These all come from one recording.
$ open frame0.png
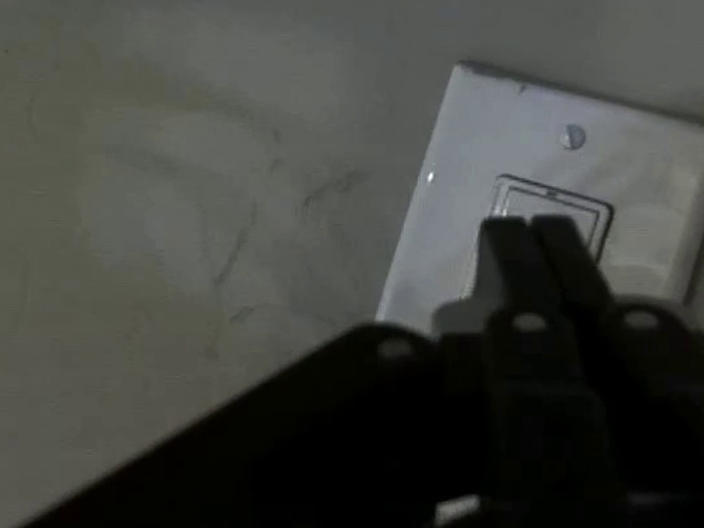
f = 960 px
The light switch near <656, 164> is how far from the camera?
258 millimeters.
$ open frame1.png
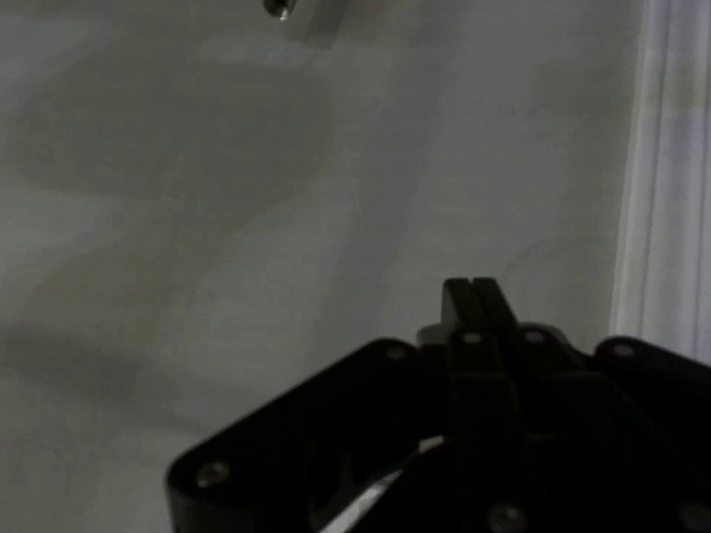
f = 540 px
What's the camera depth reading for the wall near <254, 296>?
361 millimeters.
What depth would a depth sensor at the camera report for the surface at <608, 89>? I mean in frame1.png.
375 millimeters.
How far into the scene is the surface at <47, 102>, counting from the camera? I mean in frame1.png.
432 millimeters.
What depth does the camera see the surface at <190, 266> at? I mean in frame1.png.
374 millimeters.
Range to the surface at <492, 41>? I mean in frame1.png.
396 millimeters.
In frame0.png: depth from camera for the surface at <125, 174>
319 millimeters.
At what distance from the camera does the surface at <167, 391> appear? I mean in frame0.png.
311 millimeters.
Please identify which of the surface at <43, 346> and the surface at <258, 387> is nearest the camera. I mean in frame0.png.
The surface at <258, 387>.
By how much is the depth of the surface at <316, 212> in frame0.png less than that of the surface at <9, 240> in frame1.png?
103 millimeters.
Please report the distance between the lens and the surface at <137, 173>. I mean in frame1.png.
403 millimeters.
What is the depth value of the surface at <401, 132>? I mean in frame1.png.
387 millimeters.
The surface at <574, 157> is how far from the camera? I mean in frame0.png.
265 millimeters.
